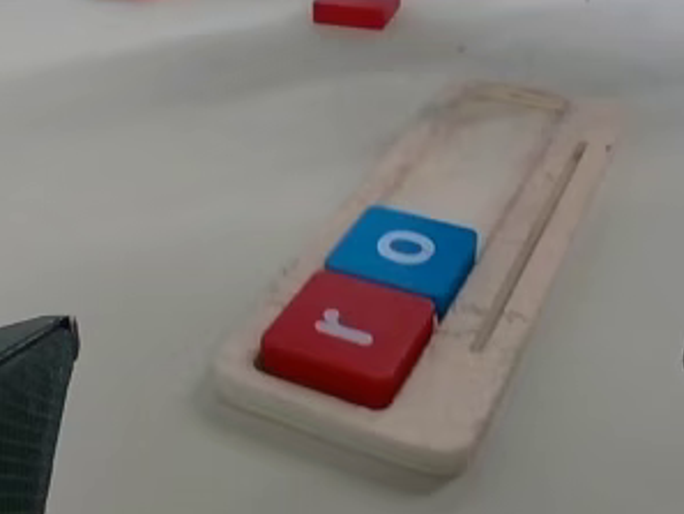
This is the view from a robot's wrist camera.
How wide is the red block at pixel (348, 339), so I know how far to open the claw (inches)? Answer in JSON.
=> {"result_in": 1.1}
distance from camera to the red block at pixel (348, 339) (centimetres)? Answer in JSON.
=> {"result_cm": 17.8}
